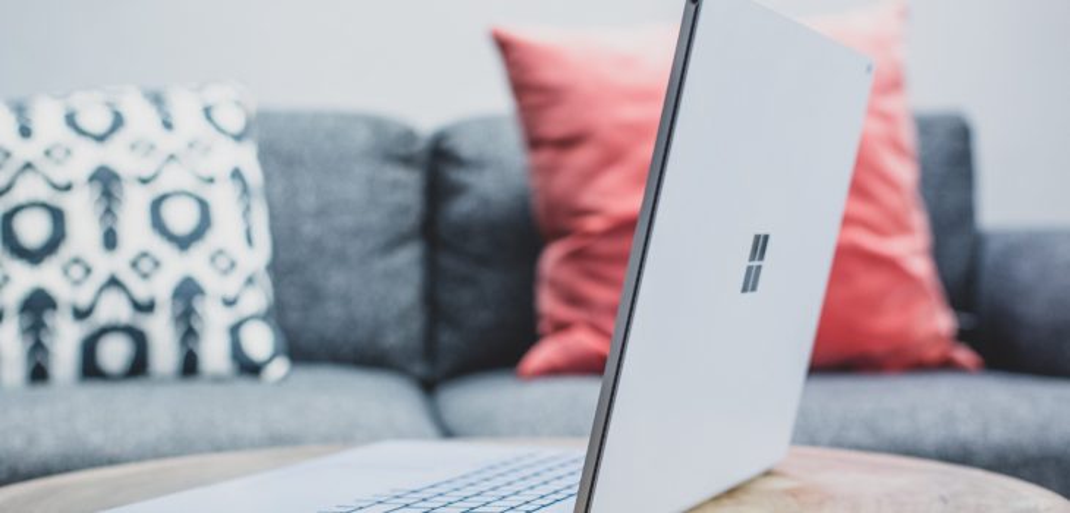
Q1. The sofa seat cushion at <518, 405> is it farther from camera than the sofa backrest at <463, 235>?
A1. nope

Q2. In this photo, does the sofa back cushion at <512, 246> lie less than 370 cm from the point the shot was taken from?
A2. yep

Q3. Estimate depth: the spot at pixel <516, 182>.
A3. 187.0 cm

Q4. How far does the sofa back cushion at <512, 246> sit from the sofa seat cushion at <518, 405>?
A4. 32.6 cm

